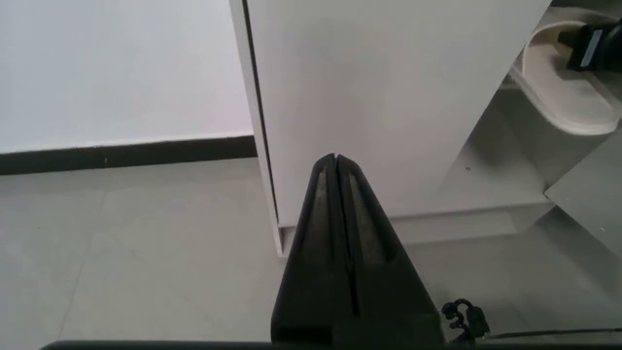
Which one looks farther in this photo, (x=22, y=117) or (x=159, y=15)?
(x=22, y=117)

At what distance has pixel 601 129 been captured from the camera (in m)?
0.296

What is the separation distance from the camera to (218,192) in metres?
0.659

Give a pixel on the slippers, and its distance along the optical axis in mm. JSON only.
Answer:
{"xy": [573, 97], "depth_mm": 309}

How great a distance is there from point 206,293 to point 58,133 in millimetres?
422

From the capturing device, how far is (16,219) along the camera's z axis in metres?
0.620

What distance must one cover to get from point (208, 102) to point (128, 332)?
0.416m

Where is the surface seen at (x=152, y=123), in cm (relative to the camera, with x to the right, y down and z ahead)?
(-30.3, -10.7, 61.4)

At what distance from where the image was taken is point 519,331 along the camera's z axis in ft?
1.724

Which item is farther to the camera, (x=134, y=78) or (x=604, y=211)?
(x=134, y=78)

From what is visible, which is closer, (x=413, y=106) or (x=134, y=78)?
(x=413, y=106)

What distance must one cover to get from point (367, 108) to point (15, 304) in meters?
0.664

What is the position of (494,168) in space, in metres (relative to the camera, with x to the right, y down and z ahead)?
(0.319, -0.017, 0.536)

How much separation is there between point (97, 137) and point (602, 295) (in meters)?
0.992

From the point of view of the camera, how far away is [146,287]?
554 millimetres

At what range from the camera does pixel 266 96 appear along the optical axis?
292mm

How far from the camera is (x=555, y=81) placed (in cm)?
31.8

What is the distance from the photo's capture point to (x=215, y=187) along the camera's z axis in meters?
0.666
